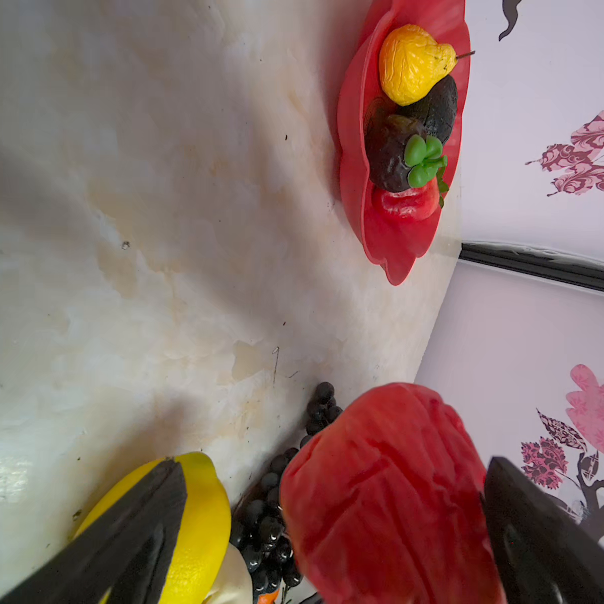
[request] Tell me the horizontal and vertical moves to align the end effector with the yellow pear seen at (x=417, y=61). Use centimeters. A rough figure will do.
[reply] Right 7 centimeters, up 12 centimeters.
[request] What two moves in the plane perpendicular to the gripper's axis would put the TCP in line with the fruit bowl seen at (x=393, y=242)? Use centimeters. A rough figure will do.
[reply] Right 7 centimeters, down 3 centimeters.
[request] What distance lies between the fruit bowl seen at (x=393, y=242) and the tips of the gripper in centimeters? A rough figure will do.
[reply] About 29 centimeters.
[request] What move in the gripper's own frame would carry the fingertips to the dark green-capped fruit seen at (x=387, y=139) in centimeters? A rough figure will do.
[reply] Right 5 centimeters, up 7 centimeters, forward 24 centimeters.
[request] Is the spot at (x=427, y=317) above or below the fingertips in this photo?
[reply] Above.
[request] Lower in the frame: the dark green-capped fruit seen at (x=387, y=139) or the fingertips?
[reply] The fingertips.
